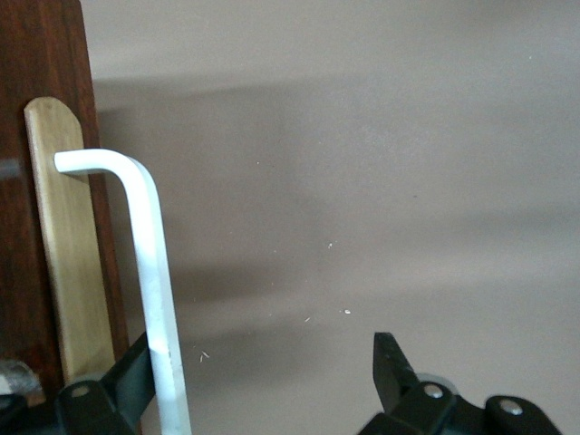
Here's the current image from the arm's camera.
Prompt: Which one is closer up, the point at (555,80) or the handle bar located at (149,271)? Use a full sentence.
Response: In the comparison between the point at (555,80) and the handle bar located at (149,271), the closer to the camera is the handle bar located at (149,271).

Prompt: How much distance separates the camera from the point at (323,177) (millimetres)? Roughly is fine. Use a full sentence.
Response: The z-distance from the camera to the point at (323,177) is 277 millimetres.

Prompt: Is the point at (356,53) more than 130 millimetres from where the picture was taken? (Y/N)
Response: Y.

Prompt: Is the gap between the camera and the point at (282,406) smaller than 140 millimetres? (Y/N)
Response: N.

